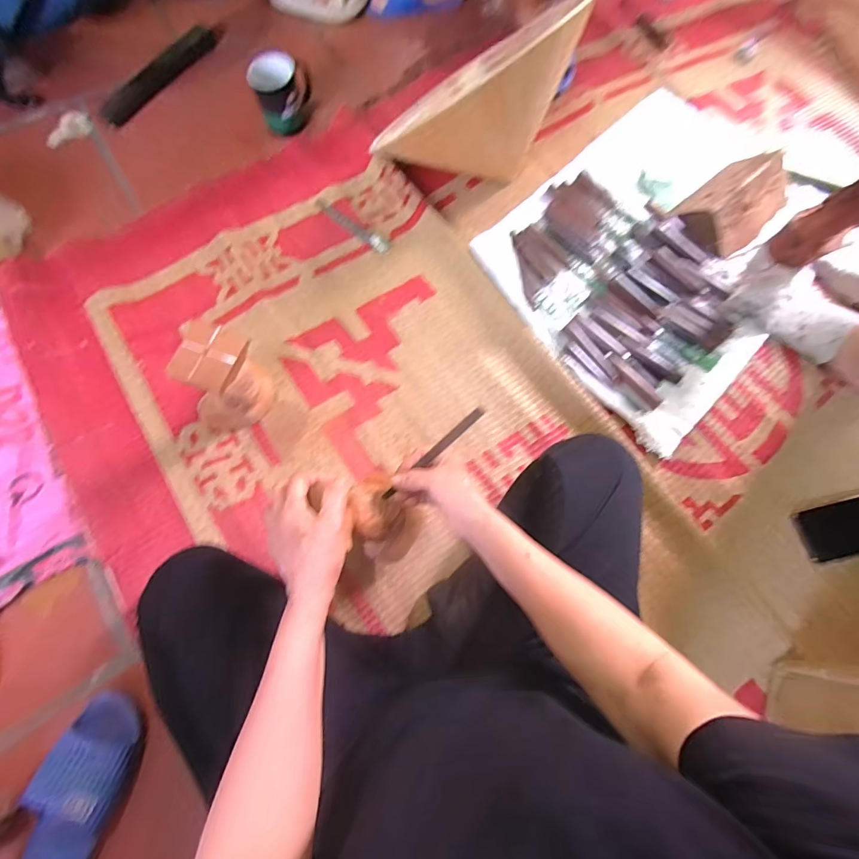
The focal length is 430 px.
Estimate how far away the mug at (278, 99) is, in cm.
81.0
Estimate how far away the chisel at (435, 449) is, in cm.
50.8
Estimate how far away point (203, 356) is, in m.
0.507
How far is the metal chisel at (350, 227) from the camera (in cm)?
77.6
